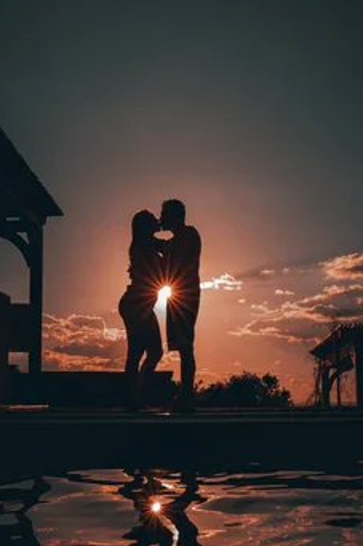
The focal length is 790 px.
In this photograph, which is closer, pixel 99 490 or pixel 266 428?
pixel 99 490

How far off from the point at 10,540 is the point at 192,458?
2.62 metres

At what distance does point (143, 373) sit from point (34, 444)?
2408 mm

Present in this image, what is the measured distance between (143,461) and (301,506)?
204 cm

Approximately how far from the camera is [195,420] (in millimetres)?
6085

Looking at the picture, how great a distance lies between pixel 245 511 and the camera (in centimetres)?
334

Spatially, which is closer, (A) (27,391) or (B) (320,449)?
(B) (320,449)

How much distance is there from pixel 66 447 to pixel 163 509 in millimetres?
2105

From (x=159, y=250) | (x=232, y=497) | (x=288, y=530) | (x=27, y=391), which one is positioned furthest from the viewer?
(x=27, y=391)

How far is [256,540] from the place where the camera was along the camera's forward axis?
2.70 meters

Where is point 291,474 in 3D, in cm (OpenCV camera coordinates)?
(66, 121, 479)

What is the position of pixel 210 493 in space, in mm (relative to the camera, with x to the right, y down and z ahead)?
(140, 1080, 3889)

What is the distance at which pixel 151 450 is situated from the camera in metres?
5.32

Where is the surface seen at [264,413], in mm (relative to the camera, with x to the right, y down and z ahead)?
(847, 1436, 8104)

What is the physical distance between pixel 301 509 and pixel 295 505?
0.14 metres

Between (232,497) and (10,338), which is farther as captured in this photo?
(10,338)

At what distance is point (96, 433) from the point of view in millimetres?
5393

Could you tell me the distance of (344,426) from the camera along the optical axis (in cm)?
536

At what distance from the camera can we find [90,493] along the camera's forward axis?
3.95m

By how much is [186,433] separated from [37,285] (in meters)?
9.50

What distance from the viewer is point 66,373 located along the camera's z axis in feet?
49.2

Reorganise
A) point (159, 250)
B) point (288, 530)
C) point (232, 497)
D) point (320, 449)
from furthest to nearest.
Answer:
point (159, 250) > point (320, 449) > point (232, 497) > point (288, 530)

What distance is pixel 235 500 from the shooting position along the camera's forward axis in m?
3.67
